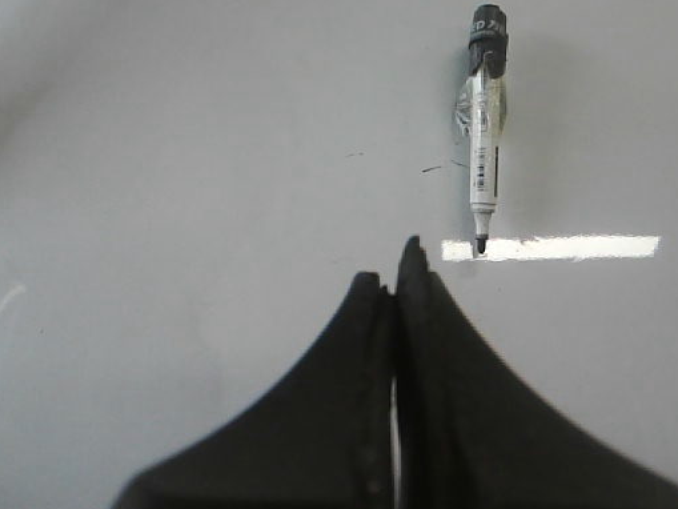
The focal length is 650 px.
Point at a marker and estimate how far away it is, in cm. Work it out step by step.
Pixel: (480, 112)
Opposite edges: (478, 248), (482, 5)
Span in the image = √((482 - 478)² + (248 - 5)²) = 243 px
Physical span ≈ 13.4 cm
Distance = focal length · physical span / span in the image = 650 · 13.4 / 243 = 35.8 cm
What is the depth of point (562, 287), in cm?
36.4
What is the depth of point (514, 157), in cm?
37.9
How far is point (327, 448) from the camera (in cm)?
6.4
